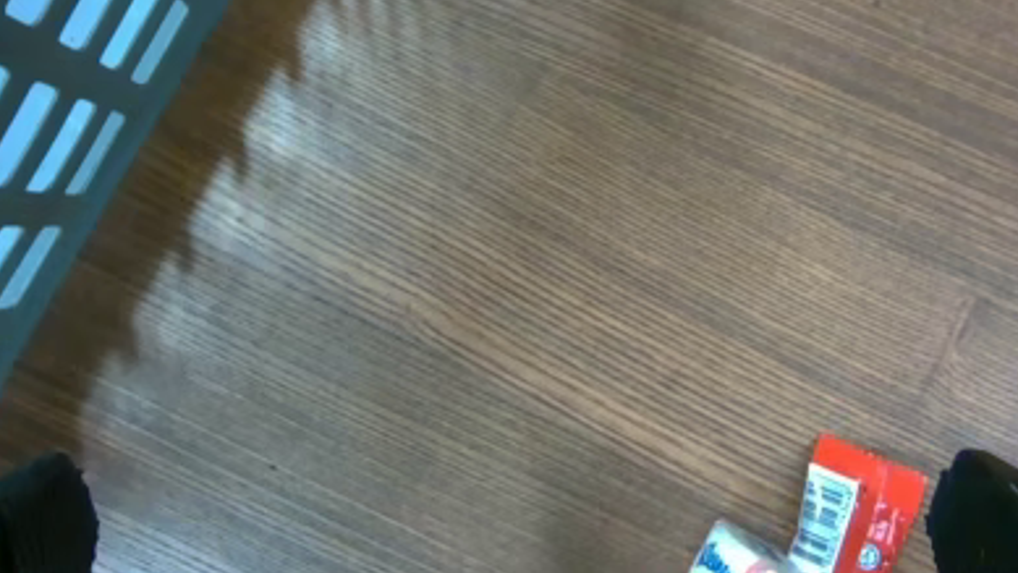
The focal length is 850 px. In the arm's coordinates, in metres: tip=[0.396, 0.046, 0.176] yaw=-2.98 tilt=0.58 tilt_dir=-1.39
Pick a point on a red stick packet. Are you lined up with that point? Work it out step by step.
Red stick packet: pixel (862, 503)
Where the gripper would land: (519, 375)
Gap right in the image: about 0.110 m
Gap up in the image: about -0.039 m
Image right, in the arm's axes = (cos(yaw), sin(yaw)) = (cos(-2.98), sin(-2.98)) = (-0.987, -0.161)
Image up, in the arm's axes = (-sin(yaw), cos(yaw)) = (0.161, -0.987)
Move = gap right * image right + gap up * image up = 0.110 * (-0.987, -0.161) + (-0.039) * (0.161, -0.987) = (-0.115, 0.021) m
Goal = tip + move = (0.396, 0.046) + (-0.115, 0.021) = (0.281, 0.067) m
Distance to move = sqrt((-0.115)^2 + 0.021^2) = 0.117 m
Lined up (within 0.02 m)? 0.117 >= 0.02, so no
